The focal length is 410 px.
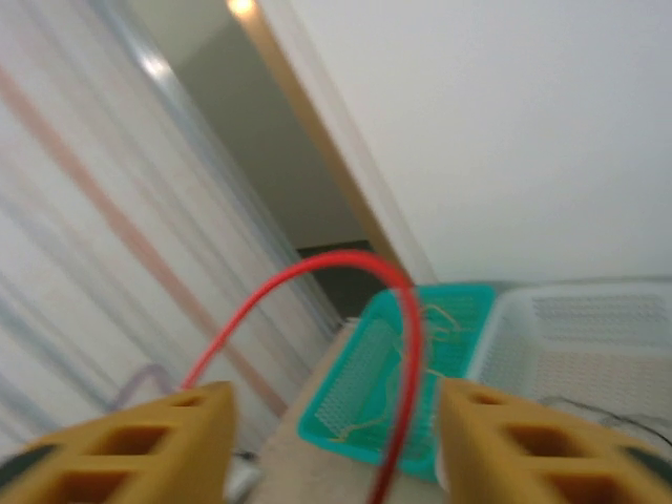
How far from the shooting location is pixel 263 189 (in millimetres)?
3419

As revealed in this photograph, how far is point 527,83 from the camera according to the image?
553 millimetres

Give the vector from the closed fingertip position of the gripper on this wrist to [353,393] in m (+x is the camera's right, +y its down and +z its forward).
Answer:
(0.036, 0.234, 0.675)

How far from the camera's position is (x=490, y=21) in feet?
1.741

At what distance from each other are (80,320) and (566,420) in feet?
2.578

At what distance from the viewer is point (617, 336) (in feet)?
1.988

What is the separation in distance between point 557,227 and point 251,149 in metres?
2.787

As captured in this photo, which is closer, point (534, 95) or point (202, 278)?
point (534, 95)

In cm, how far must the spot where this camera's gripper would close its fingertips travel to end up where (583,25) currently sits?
56.9

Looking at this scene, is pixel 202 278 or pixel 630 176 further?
pixel 202 278

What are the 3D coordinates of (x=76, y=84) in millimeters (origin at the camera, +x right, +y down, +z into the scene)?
(-452, -290, 720)

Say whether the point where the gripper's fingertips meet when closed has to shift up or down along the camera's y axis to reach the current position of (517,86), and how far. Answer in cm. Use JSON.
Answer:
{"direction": "up", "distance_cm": 25.7}

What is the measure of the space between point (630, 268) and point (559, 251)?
0.334 ft

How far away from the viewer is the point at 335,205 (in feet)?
10.169

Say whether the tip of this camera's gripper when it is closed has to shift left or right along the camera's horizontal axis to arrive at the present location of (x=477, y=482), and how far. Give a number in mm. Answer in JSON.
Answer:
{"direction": "right", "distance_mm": 23}

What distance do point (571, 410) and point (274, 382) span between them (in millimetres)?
616

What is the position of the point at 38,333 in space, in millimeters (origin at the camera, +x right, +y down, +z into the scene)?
(-470, 133, 652)

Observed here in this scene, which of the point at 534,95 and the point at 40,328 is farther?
the point at 40,328

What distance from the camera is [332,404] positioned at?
0.735 meters

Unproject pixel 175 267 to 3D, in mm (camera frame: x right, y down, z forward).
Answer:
(-314, 35, 822)

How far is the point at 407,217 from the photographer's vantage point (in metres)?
0.840

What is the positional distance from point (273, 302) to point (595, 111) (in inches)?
28.52

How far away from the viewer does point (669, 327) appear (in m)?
0.558

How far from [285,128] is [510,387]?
252.5cm

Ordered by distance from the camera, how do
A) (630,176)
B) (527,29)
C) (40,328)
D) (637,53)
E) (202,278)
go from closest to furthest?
(637,53)
(527,29)
(630,176)
(40,328)
(202,278)

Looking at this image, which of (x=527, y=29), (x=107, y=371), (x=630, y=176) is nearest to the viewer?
(x=527, y=29)

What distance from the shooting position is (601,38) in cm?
48.0
